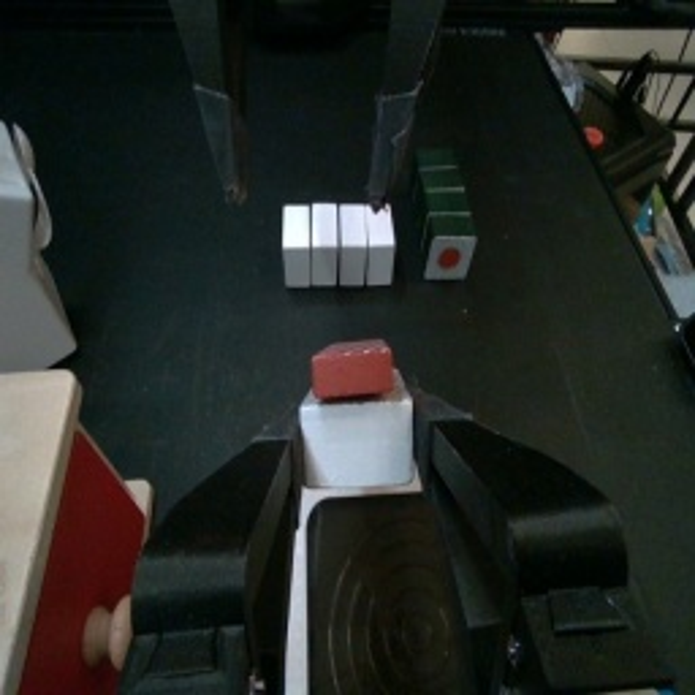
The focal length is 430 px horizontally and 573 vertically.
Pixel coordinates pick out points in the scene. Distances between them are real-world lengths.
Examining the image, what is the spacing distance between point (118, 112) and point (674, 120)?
88.37 inches

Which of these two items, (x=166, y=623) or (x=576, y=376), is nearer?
(x=166, y=623)

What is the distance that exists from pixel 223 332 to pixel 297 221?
0.09 m

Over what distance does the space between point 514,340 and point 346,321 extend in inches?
5.47

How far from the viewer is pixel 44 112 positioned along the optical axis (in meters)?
0.46

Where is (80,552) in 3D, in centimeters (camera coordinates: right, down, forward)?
(-11.0, 6.2, 17.2)

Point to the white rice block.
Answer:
(357, 443)

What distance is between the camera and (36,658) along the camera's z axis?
0.469 ft

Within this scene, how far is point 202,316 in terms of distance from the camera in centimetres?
34.6

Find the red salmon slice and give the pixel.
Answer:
[354, 367]

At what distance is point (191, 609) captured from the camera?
0.07 meters

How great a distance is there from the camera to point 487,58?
549 millimetres

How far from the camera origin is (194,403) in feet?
1.02

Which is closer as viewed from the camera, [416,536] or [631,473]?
[416,536]

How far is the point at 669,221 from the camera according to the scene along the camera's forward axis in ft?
6.03

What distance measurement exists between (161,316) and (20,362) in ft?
0.31

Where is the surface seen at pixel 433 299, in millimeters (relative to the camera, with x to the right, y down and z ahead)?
(72, -33, 365)

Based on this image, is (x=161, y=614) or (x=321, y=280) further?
(x=321, y=280)

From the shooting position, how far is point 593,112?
89.7 centimetres
